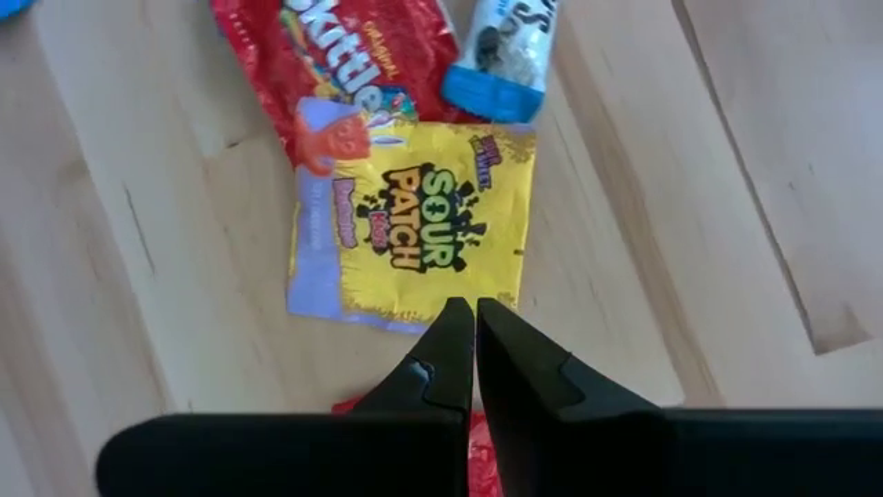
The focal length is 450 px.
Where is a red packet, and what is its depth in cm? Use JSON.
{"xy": [363, 53], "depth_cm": 14.9}
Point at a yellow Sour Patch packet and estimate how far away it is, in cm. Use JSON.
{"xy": [415, 187], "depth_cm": 14.8}
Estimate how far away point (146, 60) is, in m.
0.169
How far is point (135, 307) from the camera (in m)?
0.171
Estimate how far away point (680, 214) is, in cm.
14.9
